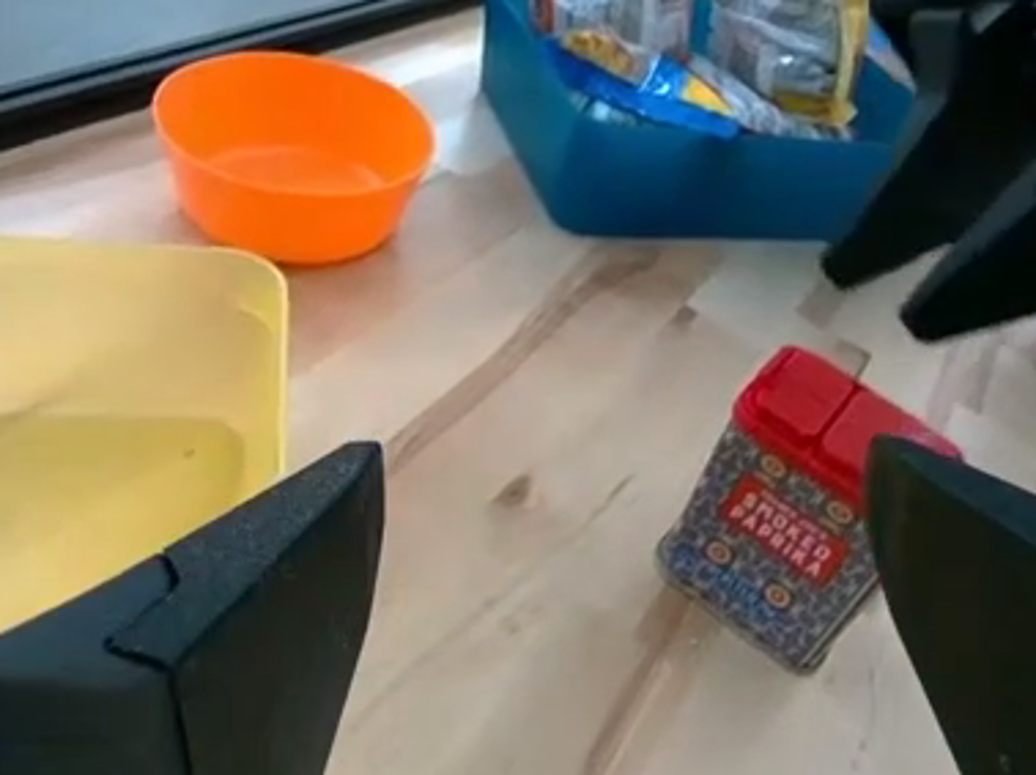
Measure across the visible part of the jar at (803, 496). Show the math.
True size: about 9.0 cm
Edge pixels: (728, 623), (869, 388)
Apparent size = sqrt((869 - 728)^2 + (623 - 388)^2) = 274 px
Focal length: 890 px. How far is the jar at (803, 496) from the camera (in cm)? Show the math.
Depth = focal length * true size / apparent size = 890 * 9.0 / 274 = 29.2 cm
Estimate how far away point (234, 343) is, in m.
0.289
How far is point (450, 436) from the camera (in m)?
0.329
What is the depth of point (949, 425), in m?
0.410
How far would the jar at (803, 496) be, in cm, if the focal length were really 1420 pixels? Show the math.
Depth = focal length * true size / apparent size = 1420 * 9.0 / 274 = 46.6 cm
